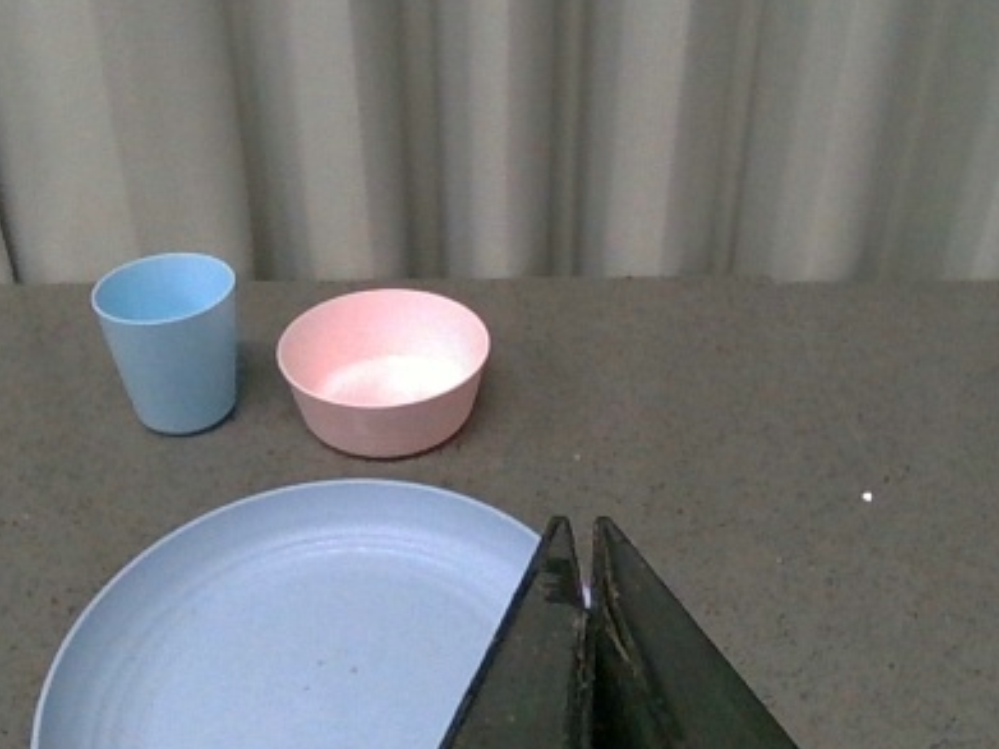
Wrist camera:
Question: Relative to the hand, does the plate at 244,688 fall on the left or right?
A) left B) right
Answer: A) left

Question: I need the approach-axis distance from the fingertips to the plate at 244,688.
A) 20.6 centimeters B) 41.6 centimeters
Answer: A) 20.6 centimeters

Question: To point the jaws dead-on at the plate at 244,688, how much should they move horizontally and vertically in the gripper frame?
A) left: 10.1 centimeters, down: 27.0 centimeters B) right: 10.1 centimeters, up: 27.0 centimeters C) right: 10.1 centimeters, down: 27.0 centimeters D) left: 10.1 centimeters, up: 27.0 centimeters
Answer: A) left: 10.1 centimeters, down: 27.0 centimeters

